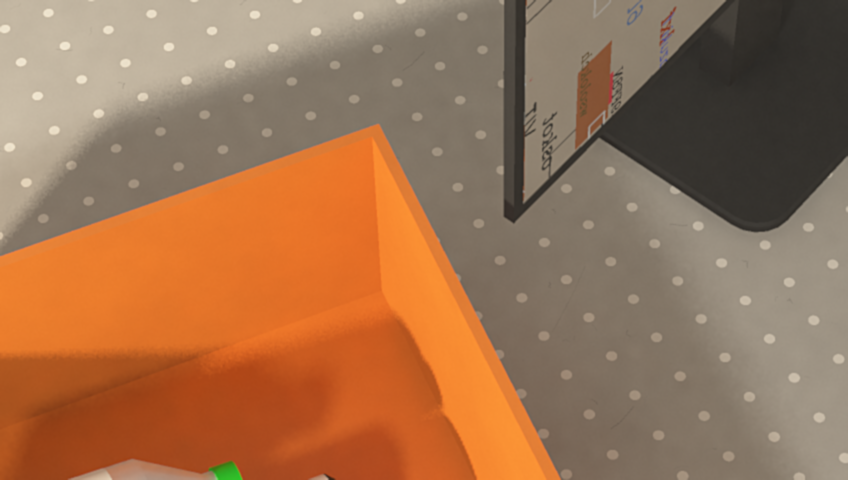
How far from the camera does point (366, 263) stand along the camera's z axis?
5.777 feet

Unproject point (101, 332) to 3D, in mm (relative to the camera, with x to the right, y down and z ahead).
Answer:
(-195, 56, 1703)

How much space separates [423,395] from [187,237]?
192mm

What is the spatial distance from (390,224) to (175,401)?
0.600 ft

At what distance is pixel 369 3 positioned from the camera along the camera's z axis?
1927mm

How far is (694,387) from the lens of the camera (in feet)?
5.748

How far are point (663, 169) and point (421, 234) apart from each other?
0.271 m

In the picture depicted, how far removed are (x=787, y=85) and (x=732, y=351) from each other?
206 millimetres

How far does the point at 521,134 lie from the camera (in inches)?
63.08

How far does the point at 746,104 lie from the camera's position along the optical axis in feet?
6.103

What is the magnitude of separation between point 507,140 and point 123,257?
0.780ft

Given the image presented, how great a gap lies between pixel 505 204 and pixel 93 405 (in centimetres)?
29.6

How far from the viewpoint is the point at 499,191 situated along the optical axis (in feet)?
6.029

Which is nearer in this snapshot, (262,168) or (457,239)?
(262,168)

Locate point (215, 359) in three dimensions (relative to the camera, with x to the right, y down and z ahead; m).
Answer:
(-0.131, 0.075, 1.767)

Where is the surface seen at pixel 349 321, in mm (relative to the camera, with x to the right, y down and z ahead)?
(-47, 52, 1781)

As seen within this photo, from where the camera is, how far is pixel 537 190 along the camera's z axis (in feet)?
5.474

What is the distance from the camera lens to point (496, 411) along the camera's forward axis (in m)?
1.587

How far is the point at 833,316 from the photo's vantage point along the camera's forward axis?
1.779m

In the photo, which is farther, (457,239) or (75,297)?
(457,239)
